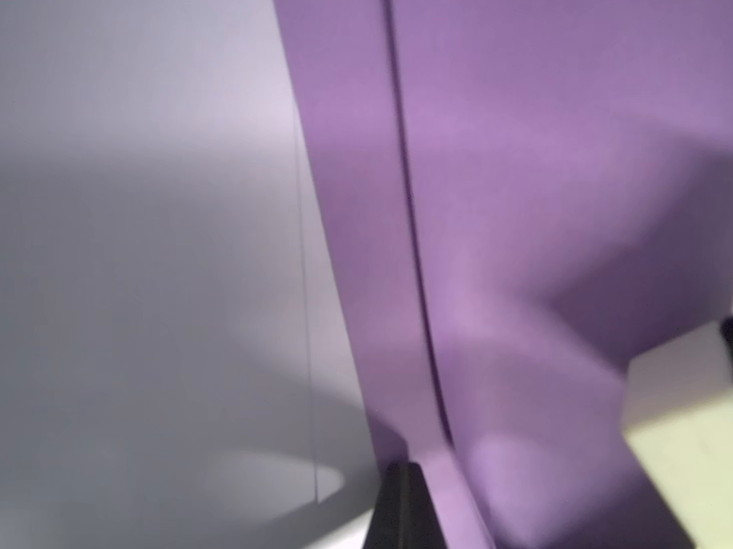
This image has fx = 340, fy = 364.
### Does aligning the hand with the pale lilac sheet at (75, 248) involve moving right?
no

